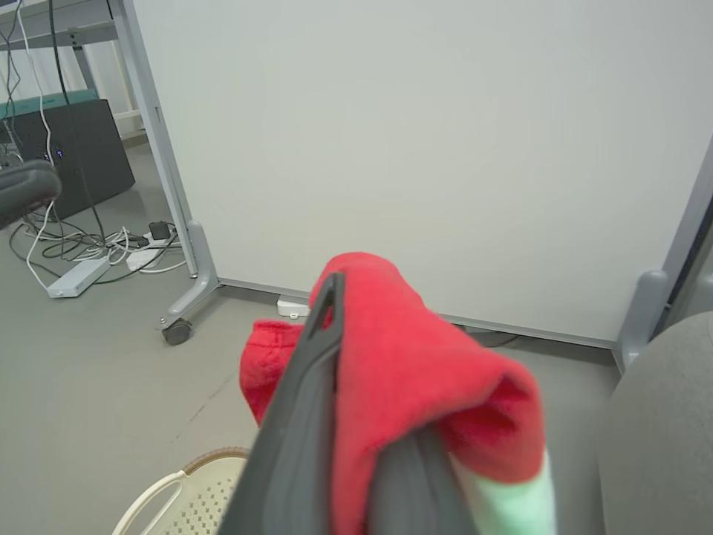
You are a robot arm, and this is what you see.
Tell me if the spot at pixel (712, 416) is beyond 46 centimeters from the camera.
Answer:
Nope.
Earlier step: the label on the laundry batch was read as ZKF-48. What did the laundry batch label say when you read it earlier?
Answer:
ZKF-48
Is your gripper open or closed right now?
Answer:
Closed on red fabric
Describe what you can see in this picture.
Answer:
A dark grey gripper holds a piece of red fabric above a grey floor, with a cream basket below, a large white panel on wheels behind, and tangled cables and power strips to the left.
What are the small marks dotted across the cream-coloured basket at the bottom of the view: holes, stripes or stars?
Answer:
Holes
